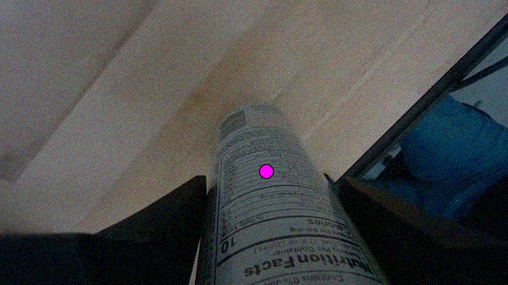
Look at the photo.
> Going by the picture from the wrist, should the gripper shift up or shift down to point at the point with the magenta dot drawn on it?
Up.
